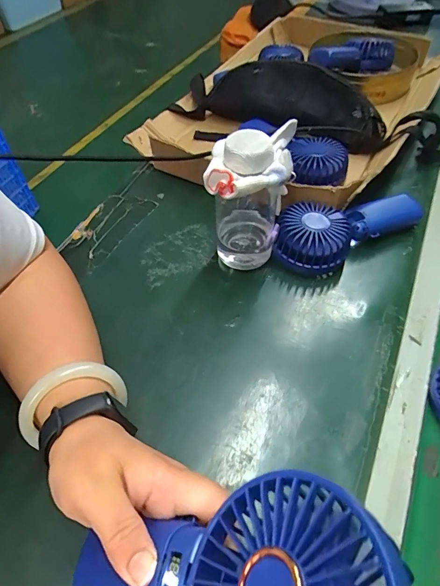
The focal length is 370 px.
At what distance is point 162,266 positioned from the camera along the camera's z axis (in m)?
0.439

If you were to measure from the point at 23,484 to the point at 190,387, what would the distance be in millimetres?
159

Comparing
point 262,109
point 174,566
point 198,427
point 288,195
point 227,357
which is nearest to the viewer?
point 174,566

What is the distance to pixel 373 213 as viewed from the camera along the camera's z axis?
44.3cm

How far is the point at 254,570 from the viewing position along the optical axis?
0.142 meters

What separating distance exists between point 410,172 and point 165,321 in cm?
42.8

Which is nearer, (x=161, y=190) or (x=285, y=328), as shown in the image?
(x=285, y=328)

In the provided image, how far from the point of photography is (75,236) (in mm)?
475

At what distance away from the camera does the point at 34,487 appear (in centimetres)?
30.9

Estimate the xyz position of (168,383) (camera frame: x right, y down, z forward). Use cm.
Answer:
(-4.9, 8.6, 35.7)

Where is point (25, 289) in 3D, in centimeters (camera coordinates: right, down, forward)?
(-16.3, -0.3, 31.3)

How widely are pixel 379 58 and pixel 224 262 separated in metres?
0.497

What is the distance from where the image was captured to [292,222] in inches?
16.21

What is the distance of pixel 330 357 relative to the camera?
1.202 ft

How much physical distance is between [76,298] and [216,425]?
169 millimetres

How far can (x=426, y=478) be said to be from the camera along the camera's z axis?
31.2 centimetres

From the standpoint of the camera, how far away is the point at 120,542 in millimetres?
182

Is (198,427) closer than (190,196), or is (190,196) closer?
(198,427)

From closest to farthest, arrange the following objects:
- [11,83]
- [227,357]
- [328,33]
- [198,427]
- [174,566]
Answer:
[174,566] < [198,427] < [227,357] < [328,33] < [11,83]

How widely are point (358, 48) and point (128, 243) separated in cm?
48.7

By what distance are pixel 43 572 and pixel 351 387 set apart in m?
0.285

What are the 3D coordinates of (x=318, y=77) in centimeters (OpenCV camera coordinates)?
(13.5, -29.7, 51.3)

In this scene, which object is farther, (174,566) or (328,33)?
(328,33)
